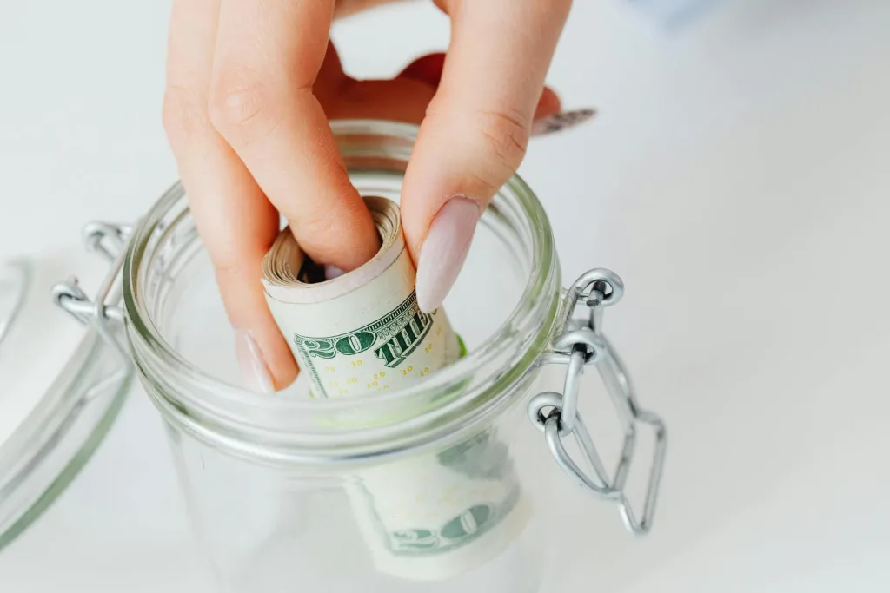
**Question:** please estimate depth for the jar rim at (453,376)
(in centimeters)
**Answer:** 24.0 cm or so.

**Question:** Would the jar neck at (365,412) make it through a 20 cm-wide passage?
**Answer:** yes

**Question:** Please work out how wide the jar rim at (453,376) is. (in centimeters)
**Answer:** roughly 7.6 cm

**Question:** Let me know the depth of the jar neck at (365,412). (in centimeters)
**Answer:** Maybe 23.8 cm.

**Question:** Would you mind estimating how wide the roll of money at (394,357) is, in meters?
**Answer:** Close to 0.028 m.

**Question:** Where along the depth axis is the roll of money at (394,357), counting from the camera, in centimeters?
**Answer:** 24.8 cm from the camera.

